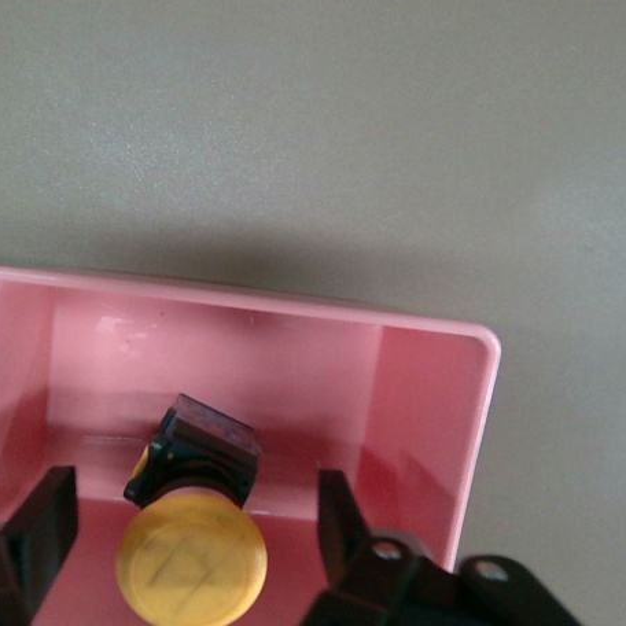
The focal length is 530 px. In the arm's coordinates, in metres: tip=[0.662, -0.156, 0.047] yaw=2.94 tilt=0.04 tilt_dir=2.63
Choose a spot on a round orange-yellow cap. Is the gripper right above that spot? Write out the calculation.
Round orange-yellow cap: at (194, 562)
Spot straight below the gripper: (201, 492)
Offset right in the picture ≈ -0.002 m
Offset up in the picture ≈ -0.002 m
Picture right, in the arm's axes = (cos(yaw), sin(yaw)) = (cos(2.94), sin(2.94)) = (-0.980, 0.200)
Picture up, in the arm's axes = (-sin(yaw), cos(yaw)) = (-0.200, -0.980)
Move = offset right × picture right + offset up × picture up = -0.002 × (-0.980, 0.200) + (-0.002) × (-0.200, -0.980) = (0.002, 0.002) m
New position = tip + move = (0.662, -0.156) + (0.002, 0.002) = (0.664, -0.154) m
Length of the move = √(0.002² + 0.002²) = 0.003 m
Lined up (within 0.02 m)? 0.003 < 0.02, so yes
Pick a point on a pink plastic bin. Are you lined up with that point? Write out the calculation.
Pink plastic bin: at (2, 380)
Spot straight below the gripper: (201, 492)
Offset right in the picture ≈ -0.061 m
Offset up in the picture ≈ 0.034 m
Picture right, in the arm's axes = (cos(yaw), sin(yaw)) = (cos(2.94), sin(2.94)) = (-0.980, 0.200)
Picture up, in the arm's axes = (-sin(yaw), cos(yaw)) = (-0.200, -0.980)
Move = offset right × picture right + offset up × picture up = -0.061 × (-0.980, 0.200) + 0.034 × (-0.200, -0.980) = (0.053, -0.046) m
New position = tip + move = (0.662, -0.156) + (0.053, -0.046) = (0.715, -0.202) m
Length of the move = √(0.053² + (-0.046)²) = 0.070 m
Lined up (within 0.02 m)? 0.070 ≥ 0.02, so no
